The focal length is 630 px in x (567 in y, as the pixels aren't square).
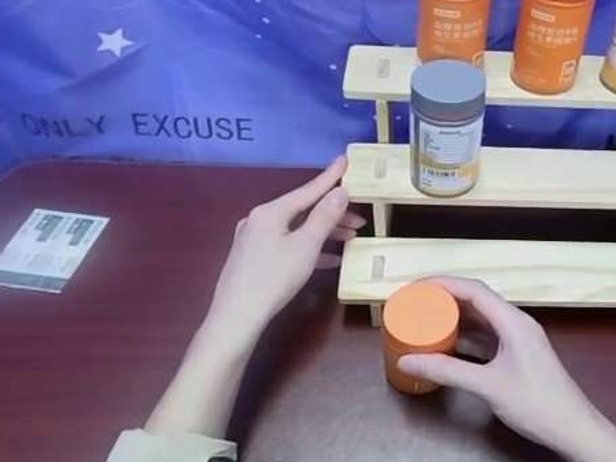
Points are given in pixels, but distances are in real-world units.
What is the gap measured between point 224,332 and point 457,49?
0.881 ft

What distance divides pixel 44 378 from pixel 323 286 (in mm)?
216

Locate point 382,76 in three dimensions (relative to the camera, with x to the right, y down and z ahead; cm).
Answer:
(5.7, -13.5, 49.6)

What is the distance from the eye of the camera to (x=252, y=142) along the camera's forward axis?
681 millimetres

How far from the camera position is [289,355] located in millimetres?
539

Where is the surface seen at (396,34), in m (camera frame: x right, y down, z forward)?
(0.073, -0.187, 0.533)

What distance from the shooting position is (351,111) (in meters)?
0.620

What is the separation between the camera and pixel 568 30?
1.359 ft

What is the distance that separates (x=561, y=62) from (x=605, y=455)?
303mm

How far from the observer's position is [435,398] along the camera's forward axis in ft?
1.615

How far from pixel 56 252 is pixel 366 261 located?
0.934 ft

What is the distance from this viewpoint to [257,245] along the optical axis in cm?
45.9

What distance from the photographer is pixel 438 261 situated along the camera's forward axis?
1.682 ft

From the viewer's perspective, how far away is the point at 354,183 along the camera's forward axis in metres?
0.502

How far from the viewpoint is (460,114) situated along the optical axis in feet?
1.372

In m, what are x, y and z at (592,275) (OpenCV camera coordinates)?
(0.226, 0.042, 0.476)

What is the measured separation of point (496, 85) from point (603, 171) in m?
0.122
